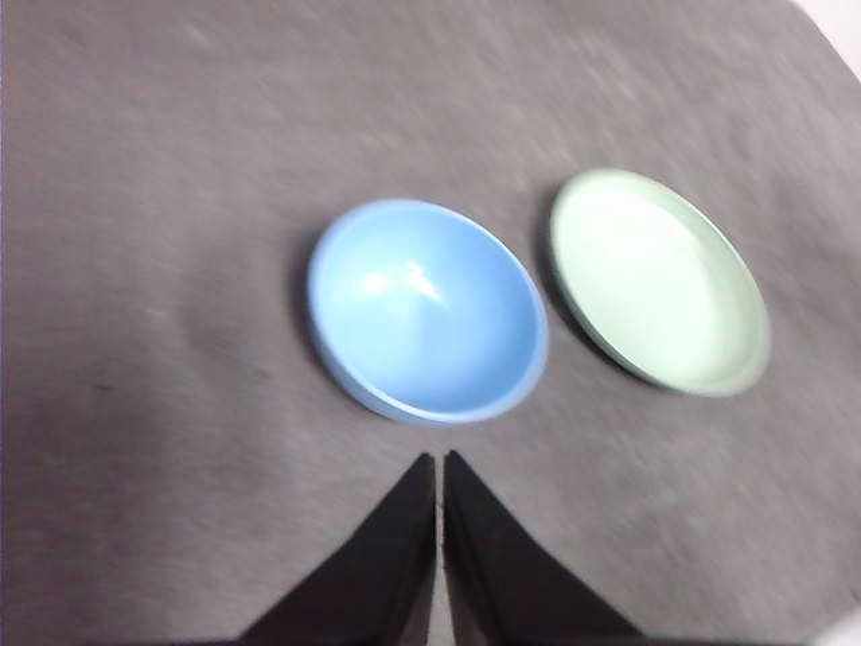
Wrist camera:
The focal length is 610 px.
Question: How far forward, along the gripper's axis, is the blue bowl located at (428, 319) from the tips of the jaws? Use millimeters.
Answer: Moving straight along its axis, the tool tip reaches the level of the blue bowl located at (428, 319) after 258 millimeters.

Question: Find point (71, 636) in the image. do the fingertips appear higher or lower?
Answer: The fingertips are higher in the image.

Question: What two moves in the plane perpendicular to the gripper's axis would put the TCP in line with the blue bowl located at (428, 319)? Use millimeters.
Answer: The in-plane displacement from the gripper axis to the blue bowl located at (428, 319) amounts to 9 millimeters left and 62 millimeters down.

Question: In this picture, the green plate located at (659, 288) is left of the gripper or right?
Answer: To bring the tool in line with the green plate located at (659, 288), nudge it right.

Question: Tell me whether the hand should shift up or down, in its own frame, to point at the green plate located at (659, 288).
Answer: For pointing at the green plate located at (659, 288), the required vertical shift in the end effector's frame is down.

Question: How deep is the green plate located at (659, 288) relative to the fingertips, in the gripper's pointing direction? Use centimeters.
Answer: The gripper's remaining advance to be level with the green plate located at (659, 288) is 37.5 centimeters.

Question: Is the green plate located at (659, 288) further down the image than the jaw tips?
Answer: No.

